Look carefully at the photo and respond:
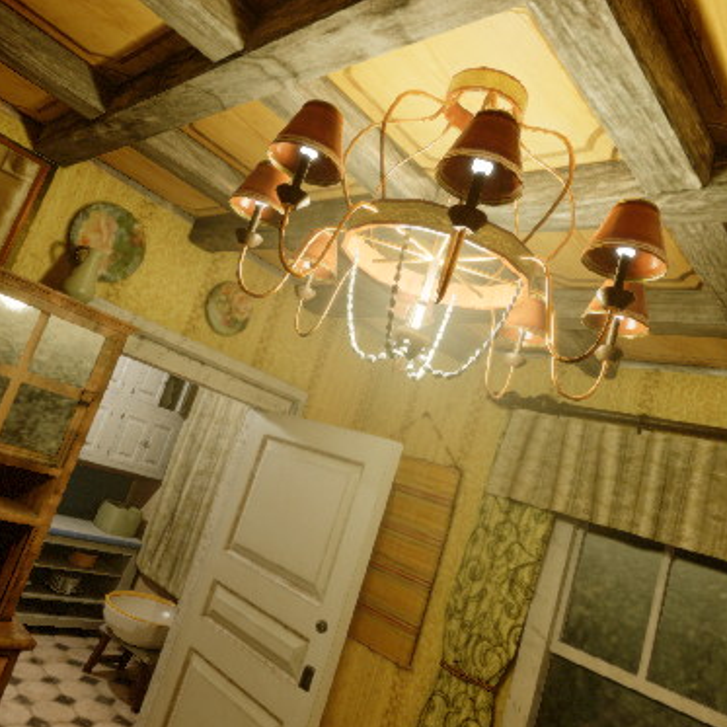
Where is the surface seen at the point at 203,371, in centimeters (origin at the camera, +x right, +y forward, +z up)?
(-88, 338, -4)

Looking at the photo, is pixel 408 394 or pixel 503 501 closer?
pixel 503 501

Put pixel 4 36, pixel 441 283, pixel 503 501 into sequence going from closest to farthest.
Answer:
pixel 441 283, pixel 4 36, pixel 503 501

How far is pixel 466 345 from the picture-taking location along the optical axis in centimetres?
383

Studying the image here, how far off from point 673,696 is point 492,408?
5.31 ft

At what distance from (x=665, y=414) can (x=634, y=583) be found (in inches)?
32.4

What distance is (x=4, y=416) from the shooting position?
230 centimetres

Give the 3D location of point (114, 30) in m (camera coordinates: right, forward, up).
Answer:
(-0.77, 1.84, 1.02)

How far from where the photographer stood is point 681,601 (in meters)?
2.90

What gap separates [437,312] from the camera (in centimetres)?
315

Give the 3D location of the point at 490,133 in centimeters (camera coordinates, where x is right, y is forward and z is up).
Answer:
(21, 104, 39)

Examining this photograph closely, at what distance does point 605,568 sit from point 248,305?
2317 millimetres

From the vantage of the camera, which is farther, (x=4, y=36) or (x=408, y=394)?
(x=408, y=394)

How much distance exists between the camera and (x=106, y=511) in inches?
215

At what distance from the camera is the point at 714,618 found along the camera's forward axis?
110 inches

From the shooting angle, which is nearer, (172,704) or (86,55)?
(86,55)

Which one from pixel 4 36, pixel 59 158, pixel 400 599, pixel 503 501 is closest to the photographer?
pixel 4 36

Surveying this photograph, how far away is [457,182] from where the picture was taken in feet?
3.77

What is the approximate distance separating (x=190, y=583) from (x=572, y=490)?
7.28 feet

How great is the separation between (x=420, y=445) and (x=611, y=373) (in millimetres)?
1254

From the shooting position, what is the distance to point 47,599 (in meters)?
4.92

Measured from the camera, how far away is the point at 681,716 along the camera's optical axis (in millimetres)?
2764

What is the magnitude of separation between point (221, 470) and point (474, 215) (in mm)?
4409
